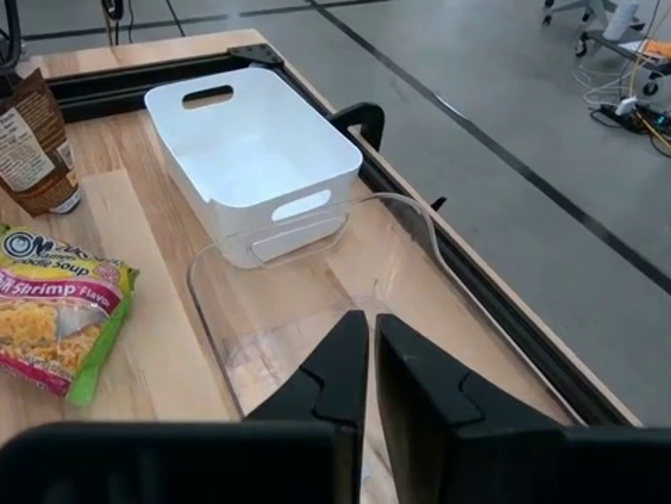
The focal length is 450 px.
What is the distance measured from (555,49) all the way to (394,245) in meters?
3.344

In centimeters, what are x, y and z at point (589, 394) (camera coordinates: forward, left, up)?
(34.1, -19.0, -10.7)

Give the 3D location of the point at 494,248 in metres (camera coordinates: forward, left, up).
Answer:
(1.738, -0.603, 0.013)

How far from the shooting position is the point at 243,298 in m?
0.385

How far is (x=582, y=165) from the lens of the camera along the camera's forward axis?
2178 millimetres

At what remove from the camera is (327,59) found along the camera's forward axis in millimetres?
2713

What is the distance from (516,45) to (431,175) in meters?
1.721

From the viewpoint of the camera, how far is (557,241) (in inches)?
70.75

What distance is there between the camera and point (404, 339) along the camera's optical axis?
87 millimetres

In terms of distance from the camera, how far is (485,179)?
202.6 cm

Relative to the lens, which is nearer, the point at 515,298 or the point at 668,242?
the point at 515,298

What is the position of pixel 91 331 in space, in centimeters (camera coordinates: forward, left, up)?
(31.4, 17.1, -5.5)

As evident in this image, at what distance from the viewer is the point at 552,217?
6.220ft

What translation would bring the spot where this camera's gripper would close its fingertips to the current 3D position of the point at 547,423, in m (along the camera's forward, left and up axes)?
(-0.051, -0.018, -0.003)

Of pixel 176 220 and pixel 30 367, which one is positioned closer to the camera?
pixel 30 367

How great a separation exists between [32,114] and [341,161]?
0.262m

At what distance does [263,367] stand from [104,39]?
9.108 ft

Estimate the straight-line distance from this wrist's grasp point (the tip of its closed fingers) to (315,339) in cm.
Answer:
26.3

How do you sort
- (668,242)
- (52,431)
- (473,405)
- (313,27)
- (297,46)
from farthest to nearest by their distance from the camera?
(313,27), (297,46), (668,242), (473,405), (52,431)

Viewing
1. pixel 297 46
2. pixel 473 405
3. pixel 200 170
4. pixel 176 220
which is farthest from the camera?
pixel 297 46

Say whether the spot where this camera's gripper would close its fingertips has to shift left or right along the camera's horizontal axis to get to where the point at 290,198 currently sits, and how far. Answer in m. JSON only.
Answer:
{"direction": "left", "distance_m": 0.045}

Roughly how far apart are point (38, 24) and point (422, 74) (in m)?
2.211

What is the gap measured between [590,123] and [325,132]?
8.272 feet

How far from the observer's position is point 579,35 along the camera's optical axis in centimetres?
318.8

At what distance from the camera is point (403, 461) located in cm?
7.8

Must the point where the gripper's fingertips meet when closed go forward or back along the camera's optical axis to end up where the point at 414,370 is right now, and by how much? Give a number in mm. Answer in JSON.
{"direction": "back", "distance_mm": 36}

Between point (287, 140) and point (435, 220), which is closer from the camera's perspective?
point (435, 220)
